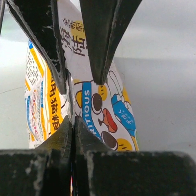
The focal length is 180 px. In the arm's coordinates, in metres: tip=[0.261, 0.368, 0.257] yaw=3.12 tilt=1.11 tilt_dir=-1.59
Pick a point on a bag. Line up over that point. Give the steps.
Bag: at (103, 110)
Going straight down, the gripper lands at: (75, 131)
Gap right in the picture ≈ 0.038 m
Gap up in the picture ≈ 0.018 m
Picture right, in the arm's axes = (cos(yaw), sin(yaw)) = (cos(3.12), sin(3.12)) = (-1.000, 0.022)
Picture up, in the arm's axes = (-sin(yaw), cos(yaw)) = (-0.022, -1.000)
Move = gap right × picture right + gap up × picture up = 0.038 × (-1.000, 0.022) + 0.018 × (-0.022, -1.000) = (-0.038, -0.017) m
New position = tip + move = (0.261, 0.368) + (-0.038, -0.017) = (0.223, 0.351) m
Distance to move = √((-0.038)² + (-0.017)²) = 0.042 m
Already lined up (within 0.02 m)? 0.042 ≥ 0.02, so no
